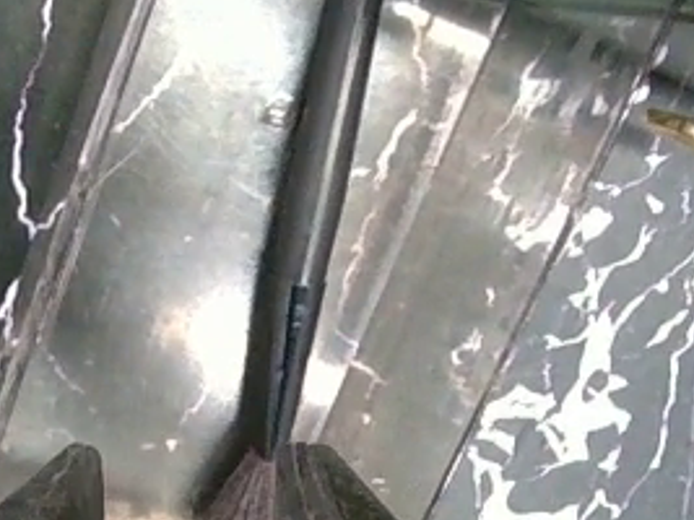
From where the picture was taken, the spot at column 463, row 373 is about 25 cm away.
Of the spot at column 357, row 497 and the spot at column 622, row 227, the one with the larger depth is the spot at column 622, row 227.
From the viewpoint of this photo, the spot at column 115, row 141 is 21 cm away.
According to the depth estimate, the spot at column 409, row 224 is 23 cm from the camera.
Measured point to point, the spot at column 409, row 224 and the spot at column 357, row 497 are 12 cm apart.
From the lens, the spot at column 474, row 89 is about 23 cm away.
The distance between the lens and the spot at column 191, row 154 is 22 cm.
